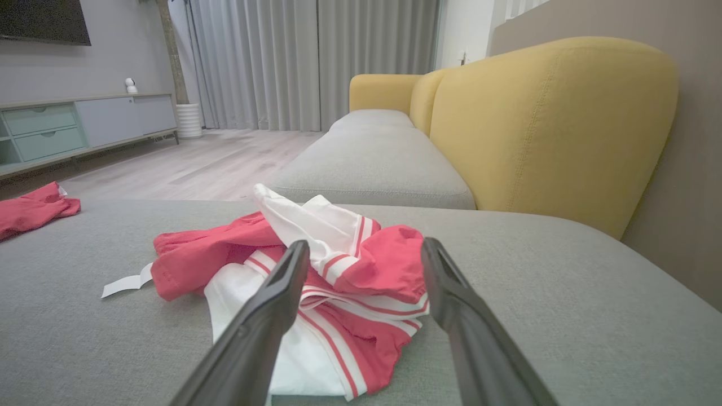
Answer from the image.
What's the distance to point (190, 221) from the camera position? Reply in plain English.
The depth at point (190, 221) is 1.3 feet.
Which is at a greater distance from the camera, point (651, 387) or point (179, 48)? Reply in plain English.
Of the pair point (651, 387) and point (179, 48), the one farther out is point (179, 48).
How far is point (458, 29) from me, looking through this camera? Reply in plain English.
The depth of point (458, 29) is 7.4 feet.
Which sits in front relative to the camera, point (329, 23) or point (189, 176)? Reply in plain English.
Between point (329, 23) and point (189, 176), the one that comes first in depth is point (189, 176).
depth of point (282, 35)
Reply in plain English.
Relative to the camera, point (282, 35) sits at a depth of 10.9 feet.
